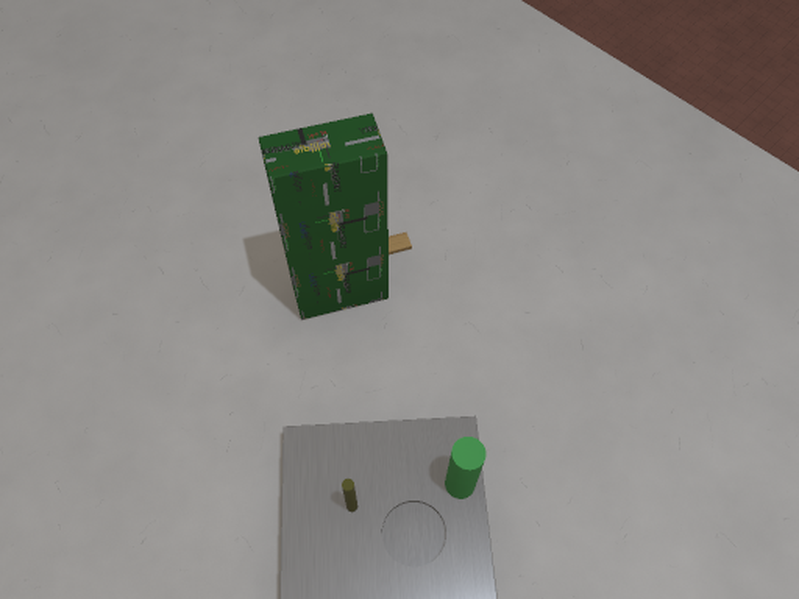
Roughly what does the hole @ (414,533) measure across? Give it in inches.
1.5
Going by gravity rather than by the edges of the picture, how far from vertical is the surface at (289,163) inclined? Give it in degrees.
90
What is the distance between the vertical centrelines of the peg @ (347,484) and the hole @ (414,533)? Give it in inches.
1.5
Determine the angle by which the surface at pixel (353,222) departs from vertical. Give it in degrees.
0
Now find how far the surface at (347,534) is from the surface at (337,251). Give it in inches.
6.5
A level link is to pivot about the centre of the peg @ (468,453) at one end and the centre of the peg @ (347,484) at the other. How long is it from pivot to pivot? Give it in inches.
2.5
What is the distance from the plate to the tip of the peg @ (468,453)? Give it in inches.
2.3
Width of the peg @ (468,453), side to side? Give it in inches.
0.7
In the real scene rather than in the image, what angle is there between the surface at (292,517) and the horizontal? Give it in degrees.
0
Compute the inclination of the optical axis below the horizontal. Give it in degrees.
61
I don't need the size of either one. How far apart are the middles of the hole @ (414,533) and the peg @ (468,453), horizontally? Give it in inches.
1.5
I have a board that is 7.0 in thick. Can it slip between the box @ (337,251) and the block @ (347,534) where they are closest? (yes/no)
No
